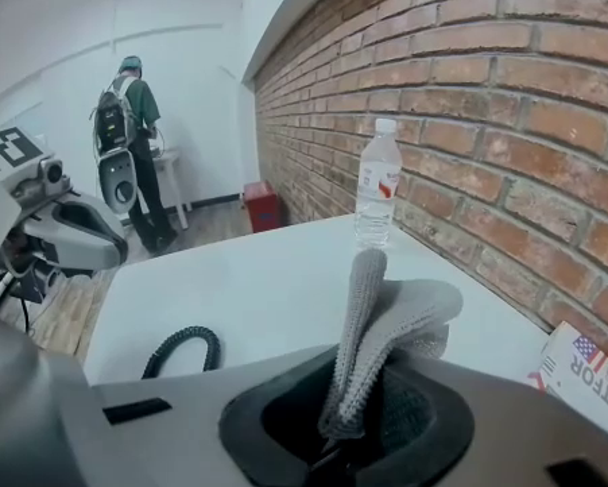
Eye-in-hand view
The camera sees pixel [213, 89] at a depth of 2.04m.
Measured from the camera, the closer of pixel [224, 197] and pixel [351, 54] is pixel [351, 54].
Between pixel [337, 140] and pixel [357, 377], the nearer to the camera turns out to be pixel [357, 377].
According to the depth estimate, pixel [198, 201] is 2.75m from the camera.
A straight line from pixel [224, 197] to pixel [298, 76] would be 2.23m long.
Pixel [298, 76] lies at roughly 0.82m from the camera.
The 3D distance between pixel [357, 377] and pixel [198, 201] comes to 3.12m.
